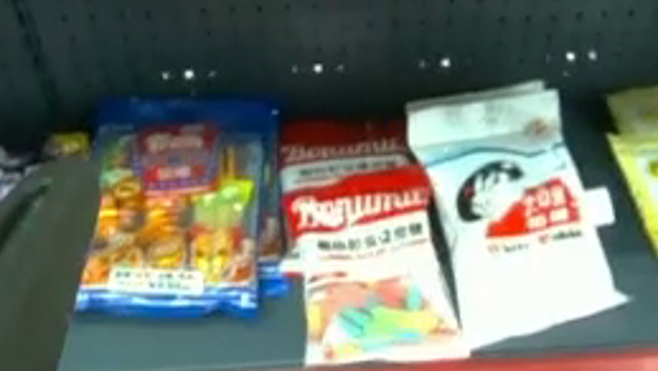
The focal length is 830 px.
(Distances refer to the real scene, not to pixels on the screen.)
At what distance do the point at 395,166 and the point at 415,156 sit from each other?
0.023m

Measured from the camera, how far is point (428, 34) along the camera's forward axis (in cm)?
75.8

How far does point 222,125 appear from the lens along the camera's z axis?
75.3 centimetres

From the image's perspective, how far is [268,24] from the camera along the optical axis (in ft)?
2.429

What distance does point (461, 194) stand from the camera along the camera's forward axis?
2.224ft

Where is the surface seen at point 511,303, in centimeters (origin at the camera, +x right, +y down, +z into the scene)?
(14.3, 9.3, 63.9)

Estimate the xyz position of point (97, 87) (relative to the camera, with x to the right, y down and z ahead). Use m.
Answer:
(-0.210, -0.088, 0.772)

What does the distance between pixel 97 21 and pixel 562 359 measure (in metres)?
0.477

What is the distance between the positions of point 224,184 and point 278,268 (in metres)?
0.089

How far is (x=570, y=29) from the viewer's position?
0.764 m

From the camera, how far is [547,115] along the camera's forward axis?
735 mm

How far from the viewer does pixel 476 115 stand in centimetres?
72.3

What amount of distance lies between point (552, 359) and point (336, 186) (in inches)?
8.71

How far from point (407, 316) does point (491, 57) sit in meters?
0.281

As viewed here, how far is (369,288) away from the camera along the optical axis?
0.644 meters

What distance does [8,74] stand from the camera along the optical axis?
76.5cm

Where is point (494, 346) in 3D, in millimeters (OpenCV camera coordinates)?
(128, 125, 632)

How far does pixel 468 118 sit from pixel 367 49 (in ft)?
0.383
